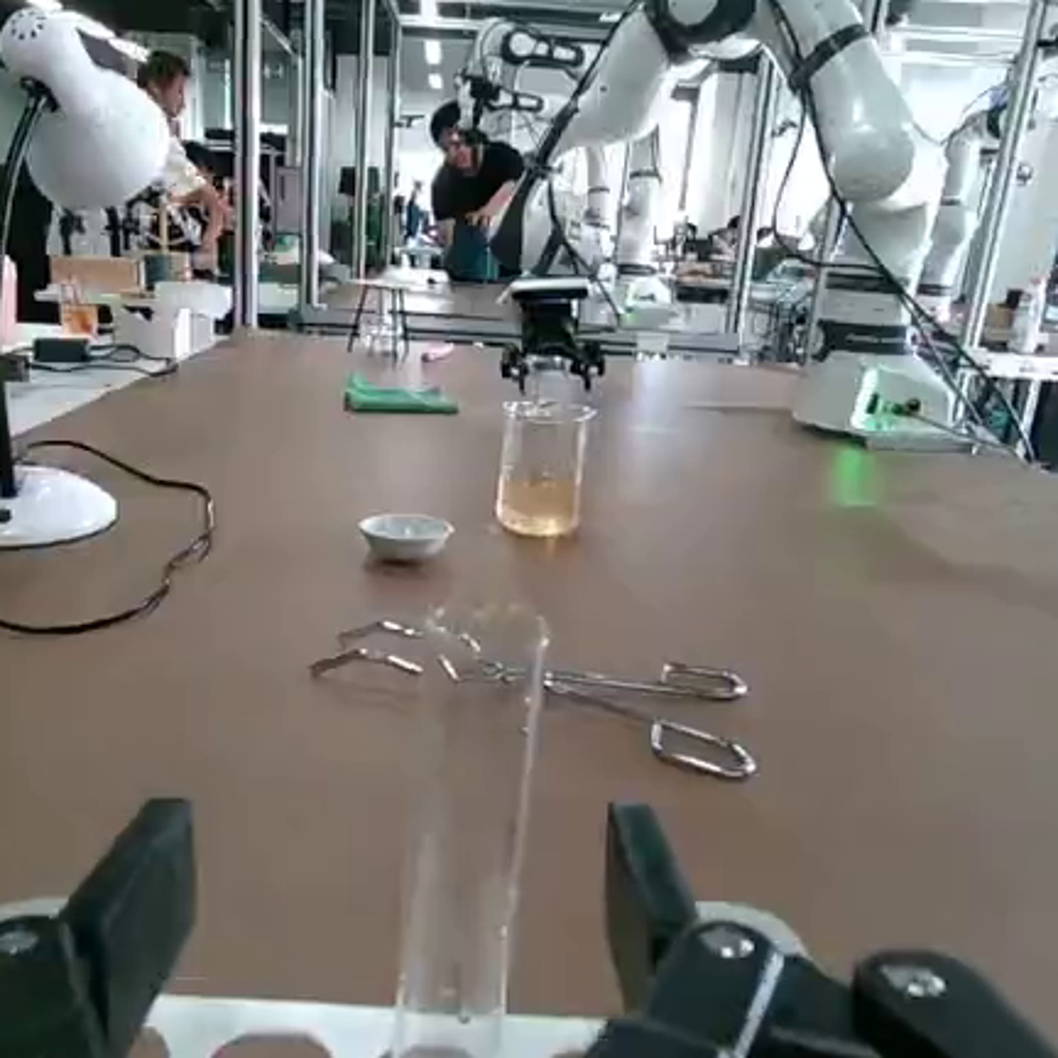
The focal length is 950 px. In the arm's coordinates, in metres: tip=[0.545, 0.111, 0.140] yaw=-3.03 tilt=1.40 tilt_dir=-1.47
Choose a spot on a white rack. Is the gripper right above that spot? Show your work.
White rack: pixel (280, 1051)
Where the gripper would land: (404, 830)
Offset right in the image ≈ -0.020 m
Offset up in the image ≈ -0.003 m
Image right, in the arm's axes = (cos(yaw), sin(yaw)) = (cos(-3.03), sin(-3.03)) = (-0.994, -0.111)
Image up, in the arm's axes = (-sin(yaw), cos(yaw)) = (0.111, -0.994)
Move = offset right * image right + offset up * image up = -0.020 * (-0.994, -0.111) + (-0.003) * (0.111, -0.994) = (0.020, 0.005) m
Target = tip + move = (0.545, 0.111) + (0.020, 0.005) = (0.565, 0.116) m
Distance to move = sqrt(0.020^2 + 0.005^2) = 0.021 m
Lined up (within 0.02 m)? 0.021 >= 0.02, so no
